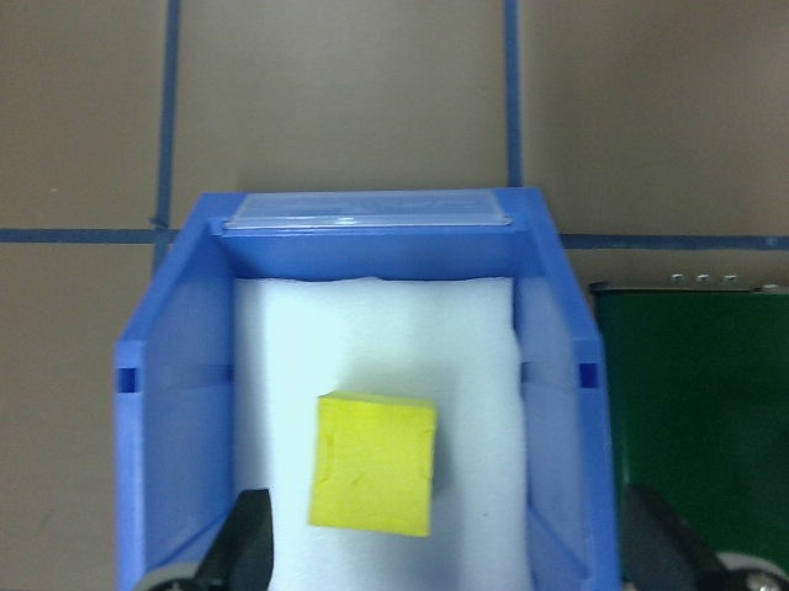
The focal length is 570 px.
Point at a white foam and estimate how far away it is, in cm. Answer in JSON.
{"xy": [432, 339], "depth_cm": 31.3}
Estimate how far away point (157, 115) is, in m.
0.349
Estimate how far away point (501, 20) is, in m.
0.340
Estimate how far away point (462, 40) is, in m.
0.342
